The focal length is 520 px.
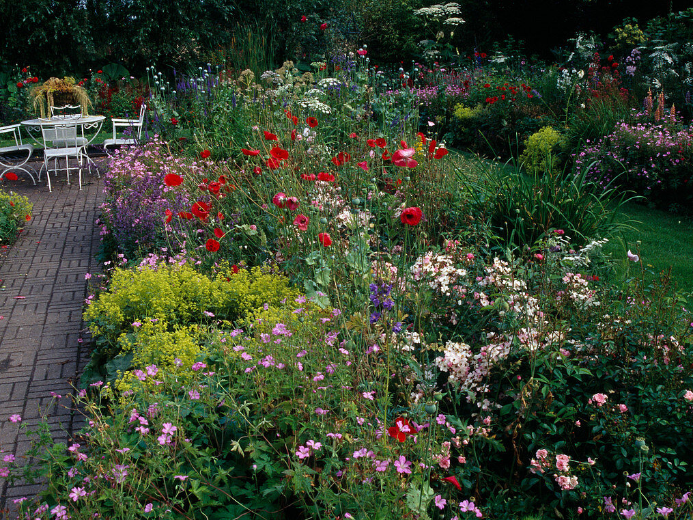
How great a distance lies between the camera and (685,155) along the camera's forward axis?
5.81 metres

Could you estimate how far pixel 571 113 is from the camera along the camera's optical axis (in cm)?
781

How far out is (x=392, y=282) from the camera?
2778 mm

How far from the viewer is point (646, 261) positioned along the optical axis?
176 inches

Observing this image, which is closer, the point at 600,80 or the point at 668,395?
the point at 668,395

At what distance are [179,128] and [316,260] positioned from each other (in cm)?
529

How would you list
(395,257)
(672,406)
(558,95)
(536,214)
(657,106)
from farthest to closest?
1. (558,95)
2. (657,106)
3. (536,214)
4. (395,257)
5. (672,406)

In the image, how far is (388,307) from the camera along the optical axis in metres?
2.40

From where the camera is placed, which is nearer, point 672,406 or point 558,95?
point 672,406

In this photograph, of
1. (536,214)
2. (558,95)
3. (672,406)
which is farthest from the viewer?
(558,95)

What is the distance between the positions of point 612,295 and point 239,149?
450 cm

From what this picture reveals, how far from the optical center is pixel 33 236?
6150 millimetres

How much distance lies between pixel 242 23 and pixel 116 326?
13454 mm

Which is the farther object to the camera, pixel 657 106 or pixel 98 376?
pixel 657 106

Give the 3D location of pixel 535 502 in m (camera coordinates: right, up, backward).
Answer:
(0.75, -0.96, -2.06)

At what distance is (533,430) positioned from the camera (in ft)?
7.20

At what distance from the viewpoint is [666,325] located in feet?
7.59

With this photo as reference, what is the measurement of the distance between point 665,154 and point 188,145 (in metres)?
5.84

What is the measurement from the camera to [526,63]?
12.0 m

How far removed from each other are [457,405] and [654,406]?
2.58 ft

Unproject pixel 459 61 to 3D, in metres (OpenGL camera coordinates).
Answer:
(2.92, 5.13, -13.46)

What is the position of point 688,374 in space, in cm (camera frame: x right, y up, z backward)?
(142, -47, -215)

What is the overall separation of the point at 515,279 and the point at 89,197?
676 cm
